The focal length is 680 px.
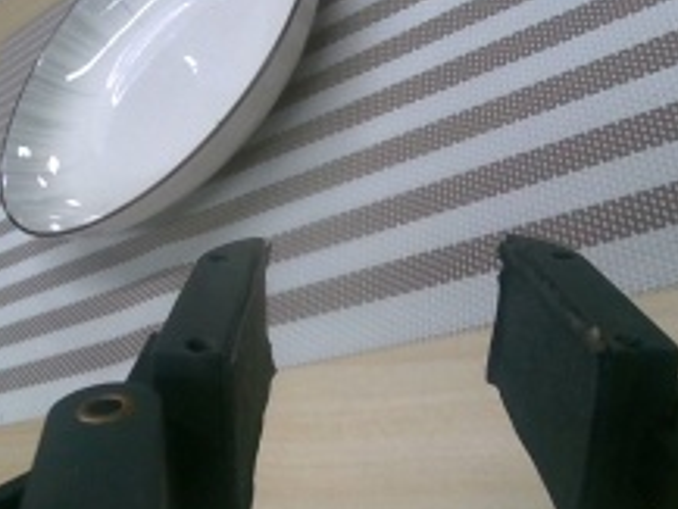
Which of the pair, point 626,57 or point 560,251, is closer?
point 560,251

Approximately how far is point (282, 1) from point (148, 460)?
0.258 meters

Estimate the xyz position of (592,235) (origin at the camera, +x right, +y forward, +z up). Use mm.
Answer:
(63, 171, 5)

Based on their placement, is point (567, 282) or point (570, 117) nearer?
point (567, 282)

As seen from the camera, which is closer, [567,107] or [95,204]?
[567,107]

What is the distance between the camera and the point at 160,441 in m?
0.063

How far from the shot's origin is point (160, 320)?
24.8 centimetres

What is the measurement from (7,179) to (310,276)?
0.168 meters

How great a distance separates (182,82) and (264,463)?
0.610 ft

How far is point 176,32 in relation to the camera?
324 mm

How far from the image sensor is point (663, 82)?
177mm

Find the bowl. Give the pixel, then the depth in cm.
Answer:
(160, 54), 32.6 cm

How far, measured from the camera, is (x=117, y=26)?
33.5 cm

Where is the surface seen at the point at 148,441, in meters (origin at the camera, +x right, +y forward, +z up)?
(-0.018, 0.063, -0.017)

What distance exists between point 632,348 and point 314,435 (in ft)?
0.438

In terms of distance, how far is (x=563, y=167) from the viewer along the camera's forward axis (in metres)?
0.183

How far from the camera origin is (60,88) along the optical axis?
330mm

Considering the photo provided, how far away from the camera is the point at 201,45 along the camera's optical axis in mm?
312
